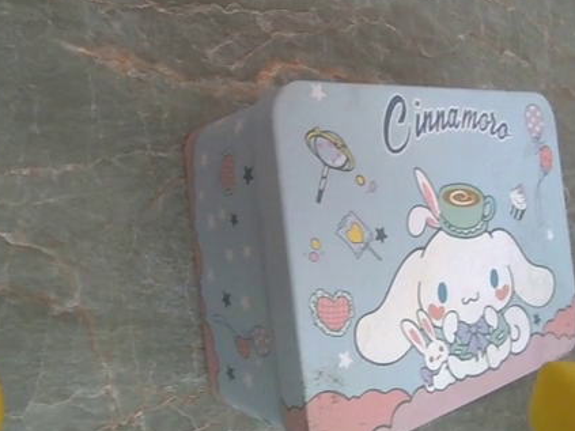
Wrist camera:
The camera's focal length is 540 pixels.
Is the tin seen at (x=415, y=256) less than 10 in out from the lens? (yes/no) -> yes
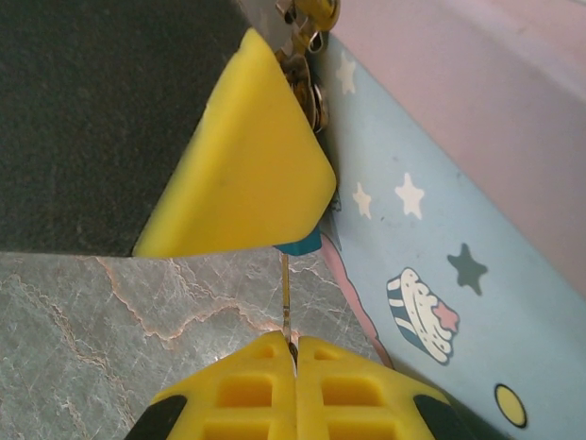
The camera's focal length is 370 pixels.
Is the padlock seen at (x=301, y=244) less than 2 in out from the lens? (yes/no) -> no
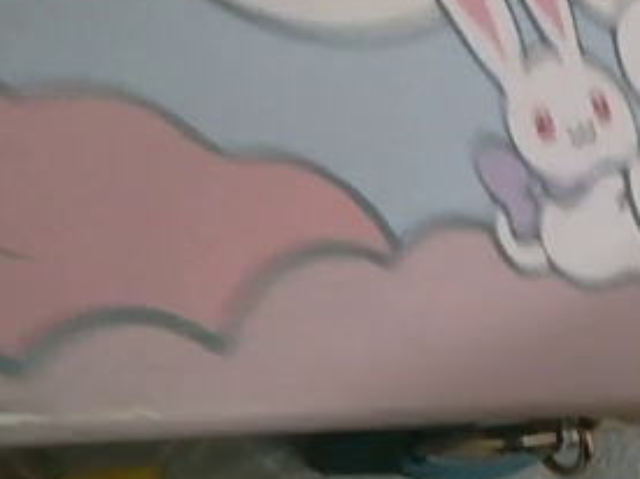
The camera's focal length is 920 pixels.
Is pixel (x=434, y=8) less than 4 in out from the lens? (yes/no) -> yes
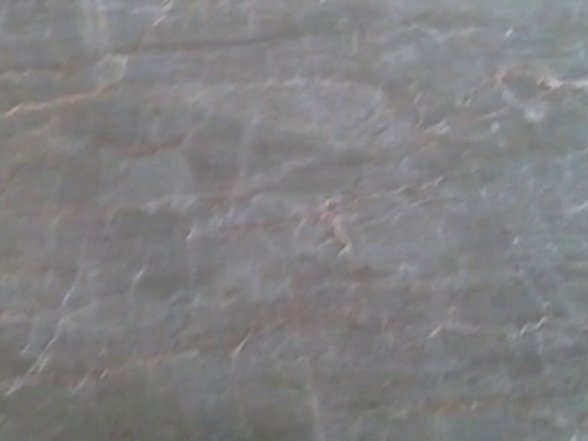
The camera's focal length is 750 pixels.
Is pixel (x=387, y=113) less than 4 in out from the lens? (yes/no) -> no
